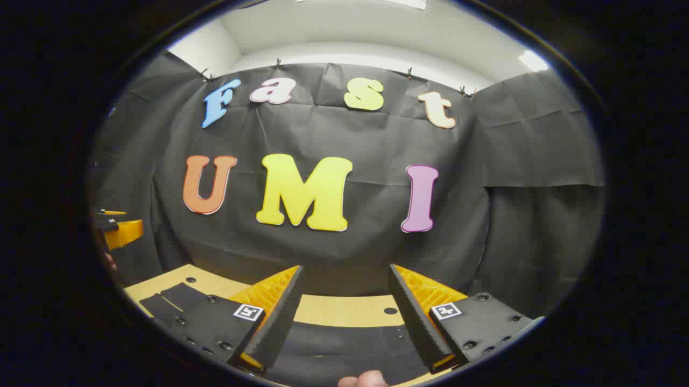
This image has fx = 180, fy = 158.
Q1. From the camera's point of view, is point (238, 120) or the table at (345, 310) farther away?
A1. It's point (238, 120).

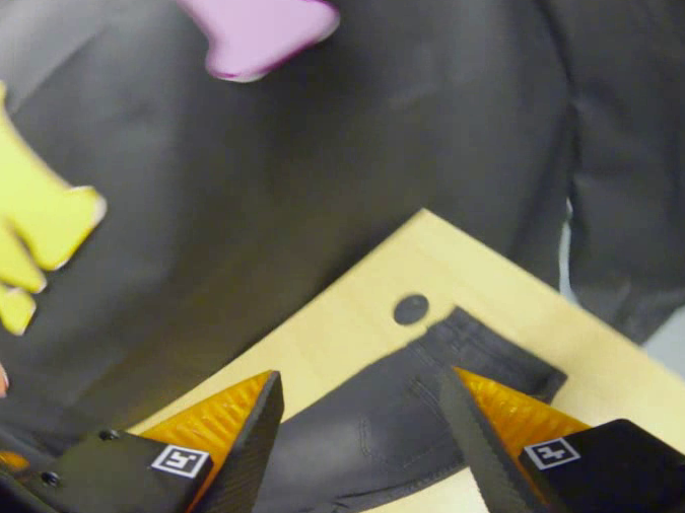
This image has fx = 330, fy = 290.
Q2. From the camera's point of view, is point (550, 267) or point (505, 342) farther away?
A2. It's point (550, 267).

